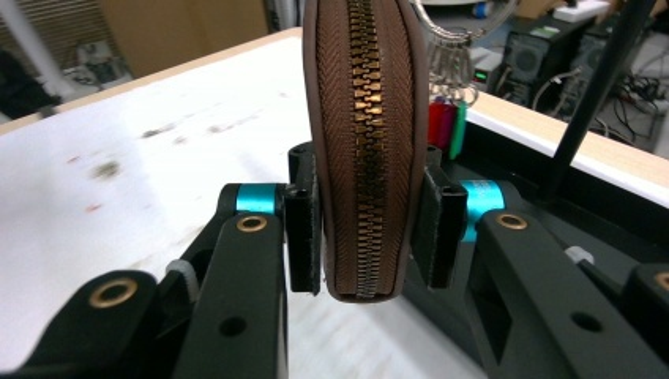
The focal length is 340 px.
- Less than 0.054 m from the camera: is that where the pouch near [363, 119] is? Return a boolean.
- false
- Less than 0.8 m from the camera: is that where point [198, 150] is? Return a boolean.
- true
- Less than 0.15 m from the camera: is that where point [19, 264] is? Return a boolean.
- false
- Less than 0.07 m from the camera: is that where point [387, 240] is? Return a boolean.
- false
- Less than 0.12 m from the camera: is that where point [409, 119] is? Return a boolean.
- true
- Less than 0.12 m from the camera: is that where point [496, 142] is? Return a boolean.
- false
